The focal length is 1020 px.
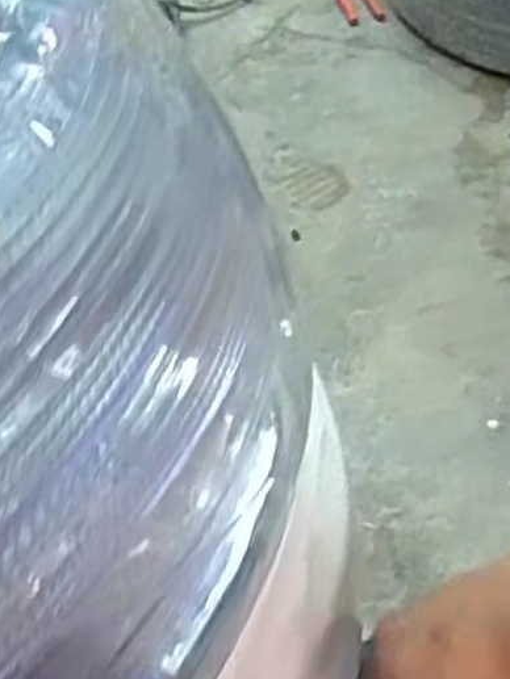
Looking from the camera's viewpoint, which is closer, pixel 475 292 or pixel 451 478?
pixel 451 478

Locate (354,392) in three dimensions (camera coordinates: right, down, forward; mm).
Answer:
(114, 59, 1165)

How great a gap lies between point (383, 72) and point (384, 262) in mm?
365

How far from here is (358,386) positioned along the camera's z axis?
3.836 feet

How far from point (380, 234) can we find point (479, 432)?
0.305 m

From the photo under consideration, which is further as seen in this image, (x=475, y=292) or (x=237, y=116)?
(x=237, y=116)

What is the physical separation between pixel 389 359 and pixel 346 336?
0.058m

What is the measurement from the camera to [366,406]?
3.779 ft

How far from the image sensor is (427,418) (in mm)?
1139

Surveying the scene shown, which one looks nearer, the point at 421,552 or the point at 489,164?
the point at 421,552

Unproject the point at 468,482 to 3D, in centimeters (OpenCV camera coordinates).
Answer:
(22.8, 15.2, 108.7)

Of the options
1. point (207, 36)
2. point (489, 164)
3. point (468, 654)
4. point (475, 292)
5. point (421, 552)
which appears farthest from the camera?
point (207, 36)

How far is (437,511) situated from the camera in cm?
107.0

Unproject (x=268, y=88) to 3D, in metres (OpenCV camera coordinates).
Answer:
(0.021, -0.363, 1.449)

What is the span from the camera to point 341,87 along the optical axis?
4.786 feet

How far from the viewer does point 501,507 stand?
1072mm

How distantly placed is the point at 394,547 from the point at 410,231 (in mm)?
437

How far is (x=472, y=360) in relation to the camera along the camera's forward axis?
1183 millimetres

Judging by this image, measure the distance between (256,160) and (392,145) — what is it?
193mm

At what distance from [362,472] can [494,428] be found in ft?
0.526

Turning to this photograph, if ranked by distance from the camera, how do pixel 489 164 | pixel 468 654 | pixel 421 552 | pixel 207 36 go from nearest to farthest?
pixel 468 654 → pixel 421 552 → pixel 489 164 → pixel 207 36

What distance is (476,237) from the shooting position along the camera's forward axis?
1322 mm

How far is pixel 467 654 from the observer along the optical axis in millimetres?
258
